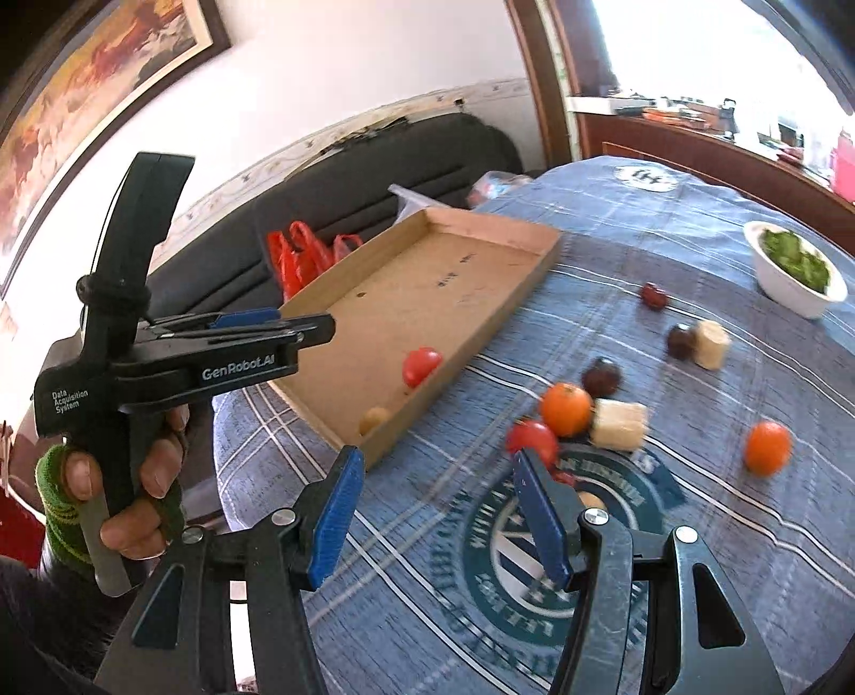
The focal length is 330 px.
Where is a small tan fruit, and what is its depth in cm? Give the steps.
Pixel: (374, 418)
Opposite edges: (358, 429), (386, 409)
Size in the image = √((386 − 358)² + (429 − 409)²) = 34 px
True size ≈ 2.5 cm
Depth = focal length × true size ÷ size in the image = 330 × 2.5 ÷ 34 = 24.3 cm
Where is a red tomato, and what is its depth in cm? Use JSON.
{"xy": [421, 365], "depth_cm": 23.8}
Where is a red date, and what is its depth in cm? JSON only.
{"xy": [655, 295], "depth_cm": 24.2}
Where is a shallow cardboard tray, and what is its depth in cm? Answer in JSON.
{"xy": [513, 300], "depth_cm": 27.3}
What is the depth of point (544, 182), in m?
0.492
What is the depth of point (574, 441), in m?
0.197
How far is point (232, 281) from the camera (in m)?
1.016
